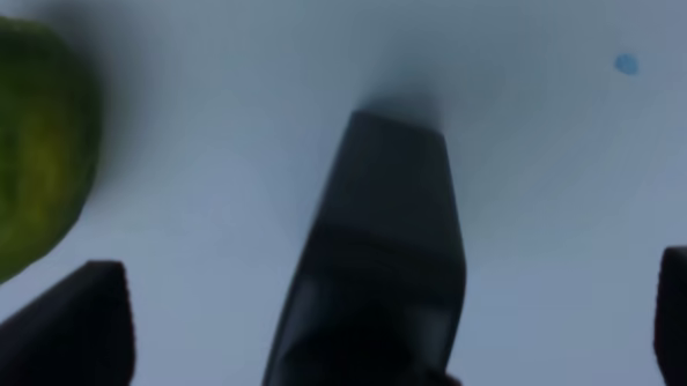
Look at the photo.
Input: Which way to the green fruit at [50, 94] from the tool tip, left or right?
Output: left
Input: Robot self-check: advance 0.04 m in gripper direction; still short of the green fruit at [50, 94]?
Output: yes
